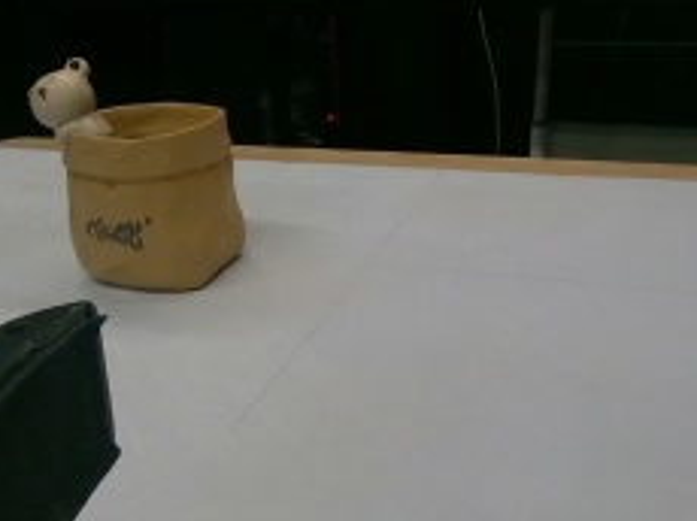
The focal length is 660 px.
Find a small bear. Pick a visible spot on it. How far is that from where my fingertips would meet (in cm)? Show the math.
Where the fingertips would meet: pixel (426, 344), depth ≈ 11.2 cm
Small bear: pixel (62, 95), depth ≈ 28.6 cm
Forward = object depth − fingertip depth = 28.6 − 11.2 = 17.4 cm
Right of the fingertips ≈ -14.5 cm
Down from the fingertips ≈ -9.8 cm
Straight-line distance = √(forward² + right² + down²) = √(17.4² + (-14.5)² + (-9.8)²) = 24.7 cm
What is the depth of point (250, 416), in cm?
23.3
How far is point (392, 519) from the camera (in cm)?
18.8
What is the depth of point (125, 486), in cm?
20.7
